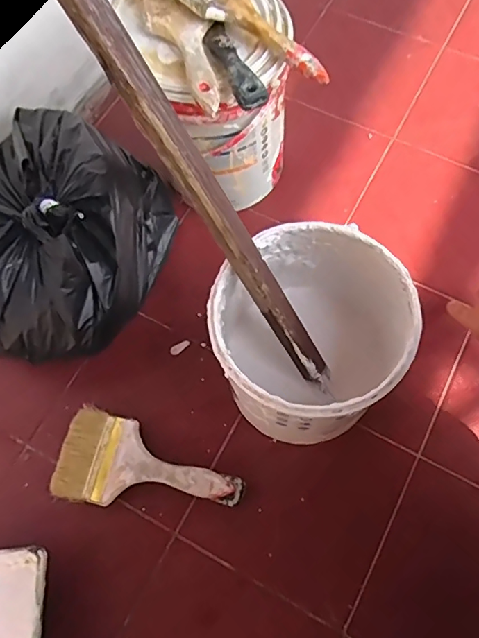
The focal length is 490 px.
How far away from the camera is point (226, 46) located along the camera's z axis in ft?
1.610

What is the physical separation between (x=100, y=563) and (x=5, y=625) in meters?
0.100

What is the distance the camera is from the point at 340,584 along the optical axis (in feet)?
1.628

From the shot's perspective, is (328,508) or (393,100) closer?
(328,508)

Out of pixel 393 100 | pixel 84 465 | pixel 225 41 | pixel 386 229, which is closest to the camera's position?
pixel 225 41

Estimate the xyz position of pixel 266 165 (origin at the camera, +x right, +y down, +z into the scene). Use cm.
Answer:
(3.5, -19.2, 62.2)

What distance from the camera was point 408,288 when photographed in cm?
42.1

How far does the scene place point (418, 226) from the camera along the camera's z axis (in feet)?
2.139

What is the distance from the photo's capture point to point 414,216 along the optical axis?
66.0cm

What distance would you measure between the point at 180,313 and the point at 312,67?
317mm

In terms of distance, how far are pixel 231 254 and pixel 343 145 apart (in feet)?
1.234

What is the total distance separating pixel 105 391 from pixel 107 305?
11.3 cm

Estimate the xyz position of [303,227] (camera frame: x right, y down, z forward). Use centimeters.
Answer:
(6.0, -8.4, 45.2)

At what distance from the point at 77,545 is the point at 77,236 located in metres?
0.327

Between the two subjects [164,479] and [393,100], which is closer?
[164,479]

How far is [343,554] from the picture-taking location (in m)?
0.509

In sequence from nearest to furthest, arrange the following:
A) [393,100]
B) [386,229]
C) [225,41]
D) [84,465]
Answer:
[225,41] < [84,465] < [386,229] < [393,100]

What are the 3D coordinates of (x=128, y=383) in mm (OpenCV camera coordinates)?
(-132, 78, 591)

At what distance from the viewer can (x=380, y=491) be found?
532mm

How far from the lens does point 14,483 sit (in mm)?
557

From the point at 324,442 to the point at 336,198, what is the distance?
1.082ft

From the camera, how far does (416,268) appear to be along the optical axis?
62.6 centimetres

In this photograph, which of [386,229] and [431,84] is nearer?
[386,229]
